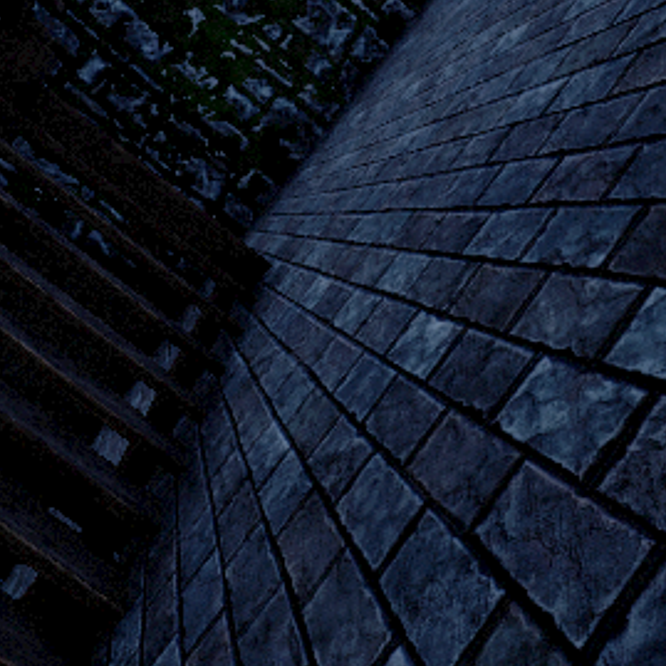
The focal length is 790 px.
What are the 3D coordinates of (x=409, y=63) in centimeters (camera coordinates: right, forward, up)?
(60, 608, 214)

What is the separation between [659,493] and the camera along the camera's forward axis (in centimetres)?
116

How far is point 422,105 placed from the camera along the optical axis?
4.46 m

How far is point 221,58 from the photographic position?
7913 millimetres

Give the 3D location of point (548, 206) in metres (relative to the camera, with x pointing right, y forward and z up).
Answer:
(0.55, 2.06, 0.33)

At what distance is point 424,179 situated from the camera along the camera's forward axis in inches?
130

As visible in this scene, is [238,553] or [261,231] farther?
[261,231]

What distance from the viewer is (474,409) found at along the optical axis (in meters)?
1.73

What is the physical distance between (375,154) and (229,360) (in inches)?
59.3

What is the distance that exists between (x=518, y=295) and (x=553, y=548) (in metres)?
0.75

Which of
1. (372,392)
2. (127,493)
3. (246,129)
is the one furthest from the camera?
(246,129)

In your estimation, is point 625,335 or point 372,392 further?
point 372,392

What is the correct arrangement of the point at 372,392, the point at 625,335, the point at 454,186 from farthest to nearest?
the point at 454,186
the point at 372,392
the point at 625,335

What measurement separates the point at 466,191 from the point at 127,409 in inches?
74.2

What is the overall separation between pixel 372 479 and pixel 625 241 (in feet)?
2.53

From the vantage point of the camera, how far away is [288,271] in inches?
180

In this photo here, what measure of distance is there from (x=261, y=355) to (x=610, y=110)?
81.3 inches

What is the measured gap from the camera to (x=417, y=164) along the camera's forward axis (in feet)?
11.8

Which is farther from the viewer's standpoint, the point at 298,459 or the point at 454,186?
the point at 454,186

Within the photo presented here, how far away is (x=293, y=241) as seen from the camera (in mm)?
5138

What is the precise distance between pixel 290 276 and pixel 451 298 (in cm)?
228

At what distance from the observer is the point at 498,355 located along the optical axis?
5.86 ft

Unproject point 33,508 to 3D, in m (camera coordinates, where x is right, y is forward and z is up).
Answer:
(-1.14, 3.03, -0.65)
